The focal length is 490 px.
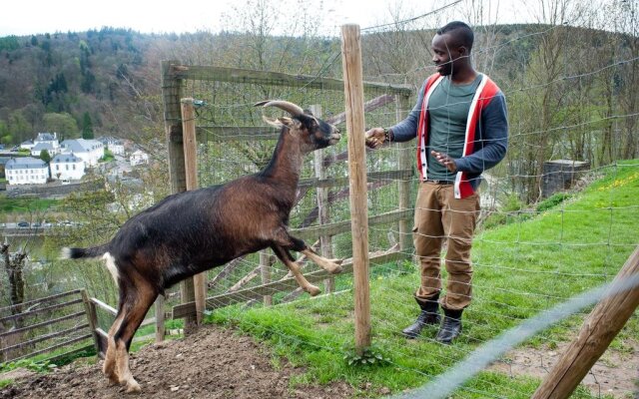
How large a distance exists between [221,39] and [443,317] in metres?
12.4

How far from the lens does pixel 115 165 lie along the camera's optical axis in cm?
1977

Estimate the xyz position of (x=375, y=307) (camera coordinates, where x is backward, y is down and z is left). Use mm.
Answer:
(-5055, 1122, -584)

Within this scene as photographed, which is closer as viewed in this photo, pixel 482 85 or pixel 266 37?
pixel 482 85

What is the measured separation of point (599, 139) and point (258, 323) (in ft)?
19.4

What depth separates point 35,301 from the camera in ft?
30.7

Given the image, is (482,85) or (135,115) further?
(135,115)

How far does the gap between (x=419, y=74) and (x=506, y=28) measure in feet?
10.4

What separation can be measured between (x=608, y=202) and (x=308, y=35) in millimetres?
8651

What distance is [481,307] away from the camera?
15.9 ft

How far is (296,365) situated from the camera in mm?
4086

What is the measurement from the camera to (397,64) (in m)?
14.4

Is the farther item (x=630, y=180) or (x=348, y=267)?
(x=630, y=180)

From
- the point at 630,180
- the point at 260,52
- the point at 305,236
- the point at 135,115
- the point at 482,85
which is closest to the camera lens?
the point at 482,85

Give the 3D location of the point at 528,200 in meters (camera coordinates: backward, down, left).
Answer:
(-13.88, 0.04, -5.95)

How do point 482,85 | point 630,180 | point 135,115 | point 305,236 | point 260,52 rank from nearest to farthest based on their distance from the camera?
point 482,85 < point 305,236 < point 630,180 < point 260,52 < point 135,115

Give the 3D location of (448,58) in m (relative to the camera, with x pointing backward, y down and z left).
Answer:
(-3.66, -1.06, -0.97)

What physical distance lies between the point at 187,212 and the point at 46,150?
109 ft

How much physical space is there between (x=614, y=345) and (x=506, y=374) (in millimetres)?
1117

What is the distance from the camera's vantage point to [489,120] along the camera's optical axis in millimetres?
3562

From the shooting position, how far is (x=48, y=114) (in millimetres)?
28922

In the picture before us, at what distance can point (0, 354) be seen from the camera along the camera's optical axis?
12.1 meters

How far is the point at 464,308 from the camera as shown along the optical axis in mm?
4367
